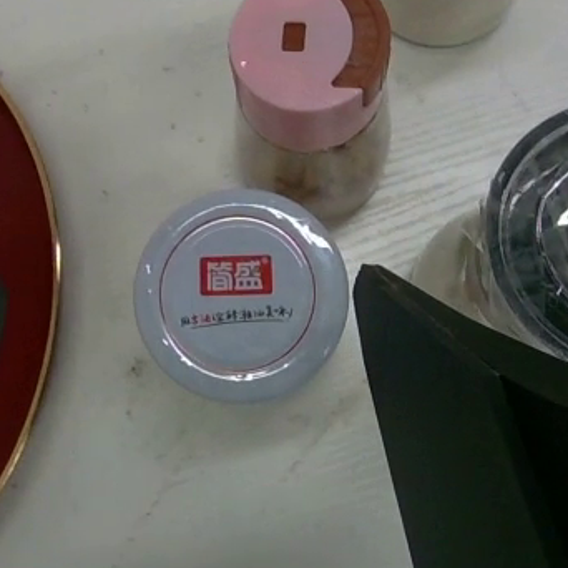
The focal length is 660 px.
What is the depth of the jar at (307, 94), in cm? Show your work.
Real span ≈ 4.3 cm
Edges: (238, 94), (384, 94)
Apparent span = 384 - 238 = 146 px
Distance from the camera = focal length * real span / apparent span = 660 * 4.3 / 146 = 19.4 cm
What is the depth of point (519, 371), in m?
0.084
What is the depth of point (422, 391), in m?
0.103
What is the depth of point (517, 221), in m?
0.141
